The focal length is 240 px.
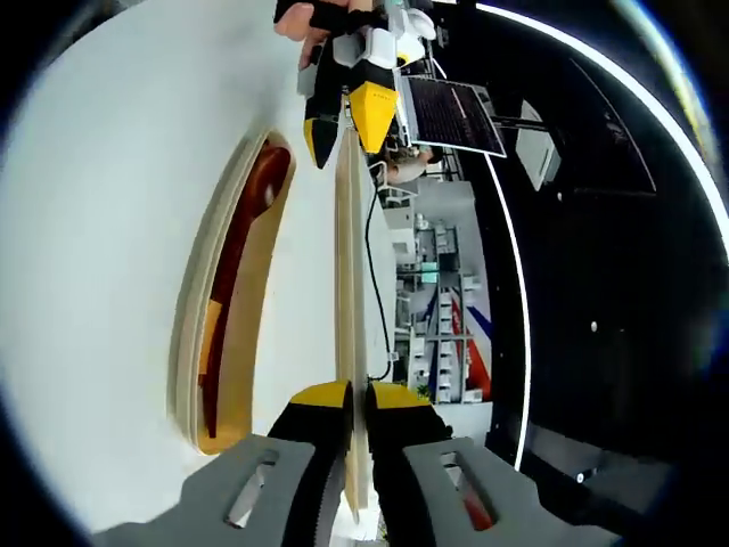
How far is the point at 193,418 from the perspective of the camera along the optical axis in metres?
0.083

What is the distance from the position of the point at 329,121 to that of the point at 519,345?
484.9cm

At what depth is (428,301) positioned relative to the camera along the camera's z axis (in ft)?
16.411

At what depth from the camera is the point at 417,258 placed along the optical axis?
4295 mm

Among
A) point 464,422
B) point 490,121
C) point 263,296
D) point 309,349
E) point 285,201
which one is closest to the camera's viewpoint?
point 263,296

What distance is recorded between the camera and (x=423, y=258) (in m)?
4.657

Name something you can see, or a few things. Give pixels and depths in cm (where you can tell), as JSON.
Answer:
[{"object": "wooden cutlery case", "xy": [194, 331], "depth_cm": 10.0}, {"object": "white table", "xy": [103, 205]}, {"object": "long pale lid", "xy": [347, 285], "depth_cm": 12.6}, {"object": "dark red spoon", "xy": [262, 188], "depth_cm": 15.4}]

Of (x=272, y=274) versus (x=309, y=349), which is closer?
(x=272, y=274)

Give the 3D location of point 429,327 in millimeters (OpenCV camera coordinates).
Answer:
(1417, 1144, 4769)

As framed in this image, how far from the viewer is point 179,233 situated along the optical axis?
0.109 m

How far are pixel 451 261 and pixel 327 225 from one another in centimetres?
373.5

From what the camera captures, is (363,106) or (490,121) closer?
(363,106)

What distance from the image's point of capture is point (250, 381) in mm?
132

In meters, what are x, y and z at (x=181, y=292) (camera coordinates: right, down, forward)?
(-0.104, 0.011, 0.110)

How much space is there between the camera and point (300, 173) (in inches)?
10.13

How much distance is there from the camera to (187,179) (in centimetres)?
11.1

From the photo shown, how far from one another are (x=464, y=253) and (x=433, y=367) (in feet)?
8.578

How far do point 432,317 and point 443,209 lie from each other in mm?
2593
